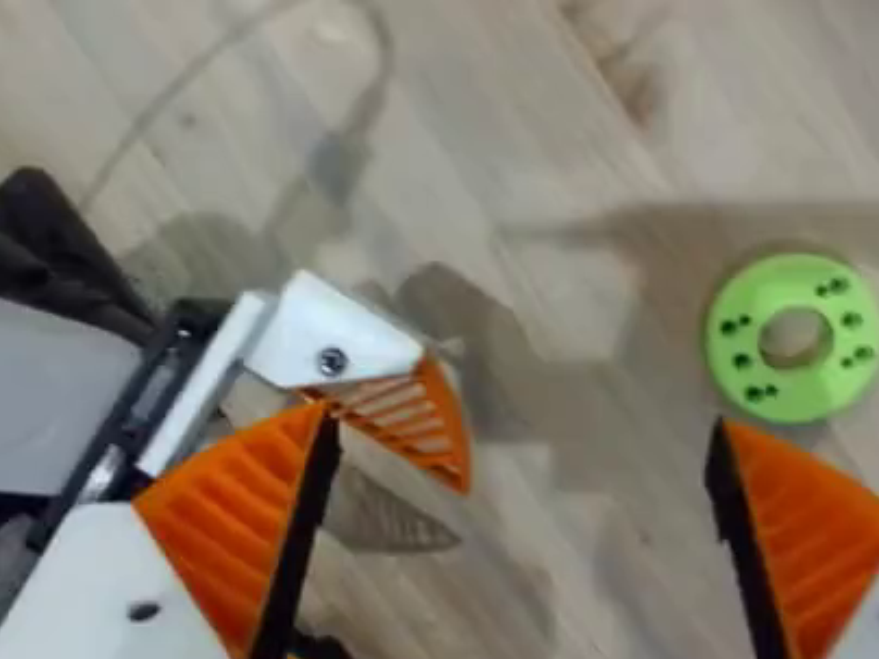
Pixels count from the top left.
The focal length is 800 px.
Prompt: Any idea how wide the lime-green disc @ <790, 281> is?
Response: Approx. 88 millimetres

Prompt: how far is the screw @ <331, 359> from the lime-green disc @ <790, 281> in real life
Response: Approx. 241 millimetres

